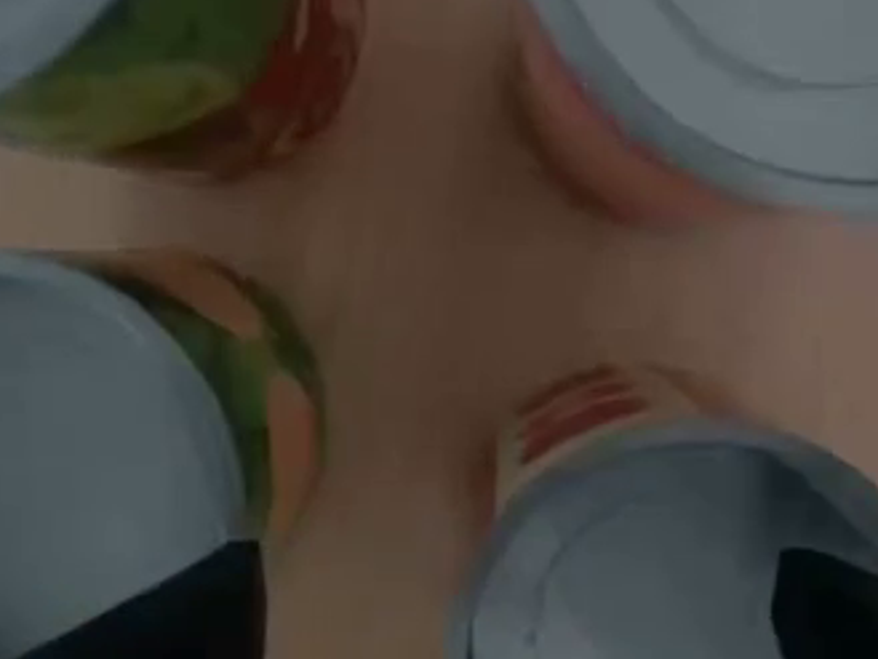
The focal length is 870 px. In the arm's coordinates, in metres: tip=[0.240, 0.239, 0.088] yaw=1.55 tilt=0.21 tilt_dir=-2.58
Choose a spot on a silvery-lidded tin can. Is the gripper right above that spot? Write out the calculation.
Silvery-lidded tin can: at (676, 633)
Where the gripper would land: (546, 575)
Error right in the image: about 0.017 m
Error up in the image: about -0.009 m
Image right, in the arm's axes = (cos(yaw), sin(yaw)) = (cos(1.55), sin(1.55)) = (0.021, 1.000)
Image up, in the arm's axes = (-sin(yaw), cos(yaw)) = (-1.000, 0.021)
Move = error right * image right + error up * image up = 0.017 * (0.021, 1.000) + (-0.009) * (-1.000, 0.021) = (0.009, 0.017) m
Goal = tip + move = (0.240, 0.239) + (0.009, 0.017) = (0.249, 0.256) m
Length of the move = sqrt(0.009^2 + 0.017^2) = 0.019 m
Lined up (within 0.02 m)? 0.019 < 0.02, so yes
